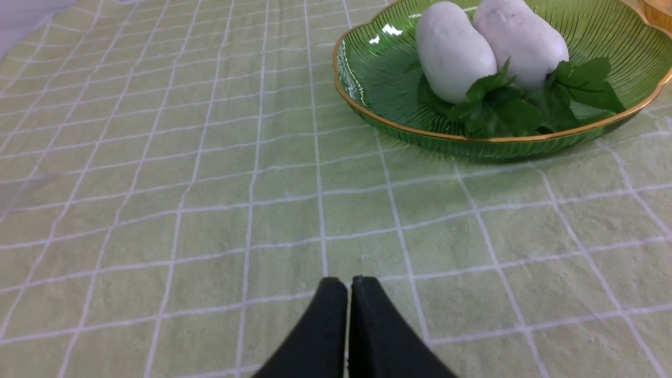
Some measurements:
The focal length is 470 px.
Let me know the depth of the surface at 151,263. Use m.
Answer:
That's 0.300 metres.
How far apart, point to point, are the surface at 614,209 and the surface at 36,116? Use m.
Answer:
Just about 0.506 metres.
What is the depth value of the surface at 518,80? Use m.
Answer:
I'd estimate 0.347 metres.
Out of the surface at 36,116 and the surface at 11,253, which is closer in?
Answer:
The surface at 11,253 is in front.
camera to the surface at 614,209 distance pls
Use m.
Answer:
It's 0.282 metres away.
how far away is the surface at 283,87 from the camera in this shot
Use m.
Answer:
0.448 metres or so.
